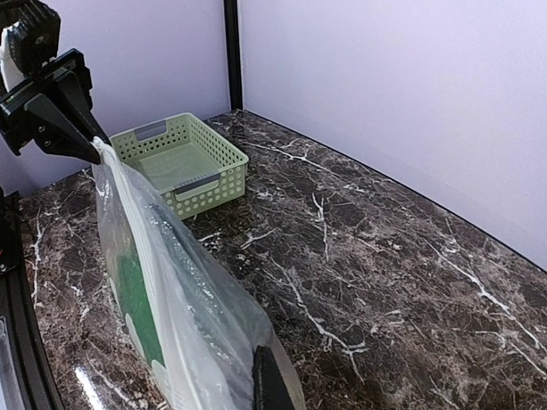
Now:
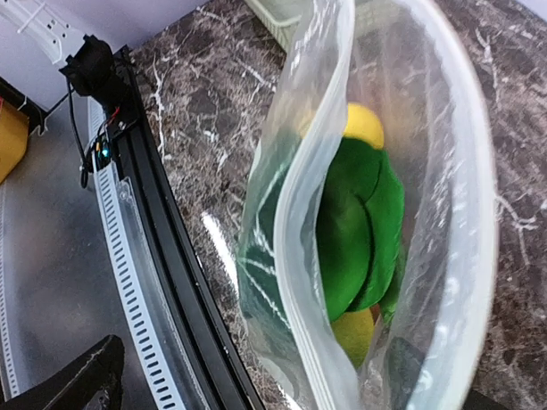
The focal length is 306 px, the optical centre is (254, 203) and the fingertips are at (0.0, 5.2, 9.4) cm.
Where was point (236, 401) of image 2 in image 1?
out of view
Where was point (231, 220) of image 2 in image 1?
[89, 364]
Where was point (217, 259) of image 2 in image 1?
[77, 397]
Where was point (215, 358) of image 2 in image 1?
out of view
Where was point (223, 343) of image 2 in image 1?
out of view
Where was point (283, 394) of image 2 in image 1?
out of view
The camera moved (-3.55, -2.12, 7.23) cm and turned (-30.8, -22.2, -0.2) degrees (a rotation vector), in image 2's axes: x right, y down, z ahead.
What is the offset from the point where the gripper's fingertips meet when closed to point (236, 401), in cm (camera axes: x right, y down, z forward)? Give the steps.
Same point in image 1: out of view, so can't triangulate
Depth ≈ 27.6 cm
Right of the camera ≈ -1.9 cm
Down from the camera ≈ 20.9 cm
Offset = (right, down, depth) - fingertips = (-1.9, 20.9, 27.6) - (0.0, 5.2, 9.4) = (-1.9, 15.7, 18.2) cm
Between the fingers? no
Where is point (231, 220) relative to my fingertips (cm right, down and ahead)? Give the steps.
Same point in image 1: (89, 364)
Lens distortion: too large to triangulate
Depth ≈ 35.9 cm
Right of the camera = (x - centre x) × depth / focal length = (231 - 254) × 35.9 / 306 = -2.7 cm
Down from the camera = (y - centre y) × depth / focal length = (220 - 203) × 35.9 / 306 = 2.0 cm
Offset = (right, down, depth) - fingertips = (-2.7, 2.0, 35.9) - (0.0, 5.2, 9.4) = (-2.7, -3.2, 26.5) cm
Between the fingers? no
